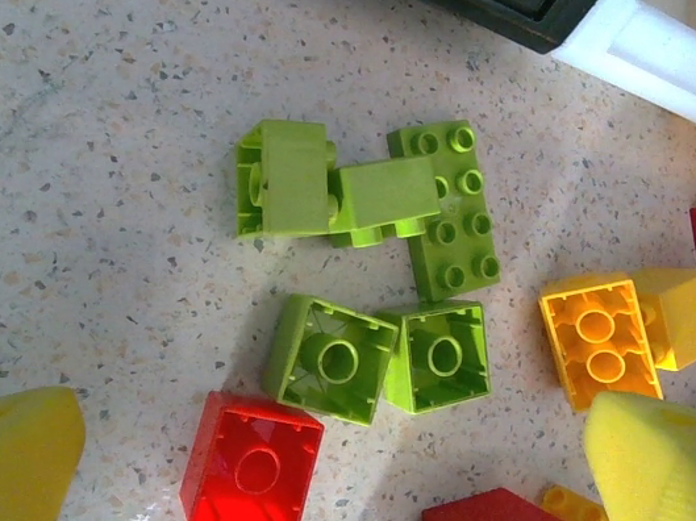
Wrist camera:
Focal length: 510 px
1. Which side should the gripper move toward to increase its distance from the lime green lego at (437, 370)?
left
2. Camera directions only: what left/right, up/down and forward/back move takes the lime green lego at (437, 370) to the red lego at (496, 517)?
right by 2.3 cm, down by 5.5 cm, forward by 1.0 cm
